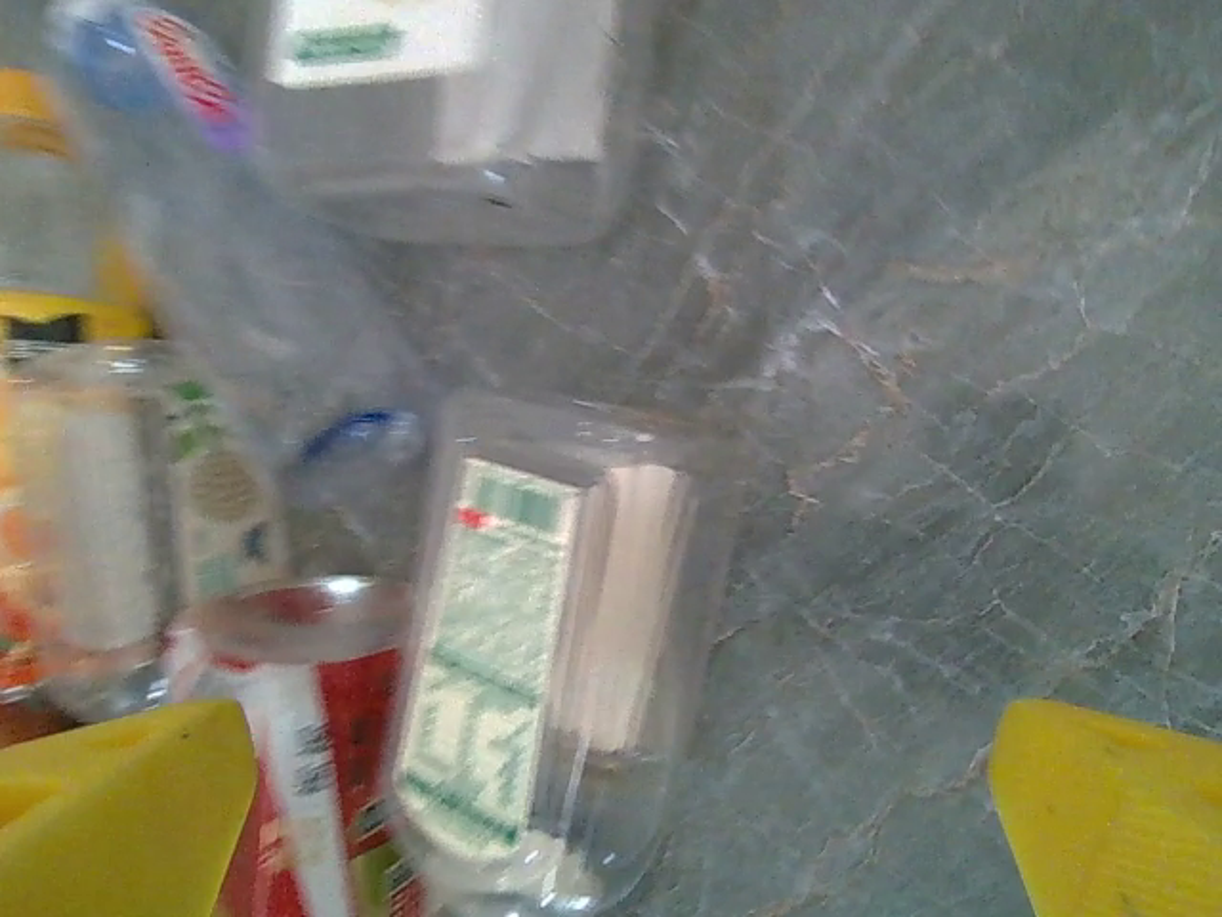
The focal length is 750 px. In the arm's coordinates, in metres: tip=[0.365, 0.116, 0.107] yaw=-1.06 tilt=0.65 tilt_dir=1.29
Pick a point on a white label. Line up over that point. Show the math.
White label: at (329, 42)
Where the gripper would land: (806, 600)
Error right in the image ≈ -0.094 m
Error up in the image ≈ 0.128 m
Image right, in the arm's axes = (cos(yaw), sin(yaw)) = (cos(-1.06), sin(-1.06)) = (0.489, -0.872)
Image up, in the arm's axes = (-sin(yaw), cos(yaw)) = (0.872, 0.489)
Move = error right × image right + error up × image up = -0.094 × (0.489, -0.872) + 0.128 × (0.872, 0.489) = (0.066, 0.145) m
Goal = tip + move = (0.365, 0.116) + (0.066, 0.145) = (0.431, 0.261) m
Length of the move = √(0.066² + 0.145²) = 0.159 m
Lined up already (within 0.02 m)? 0.159 ≥ 0.02, so no
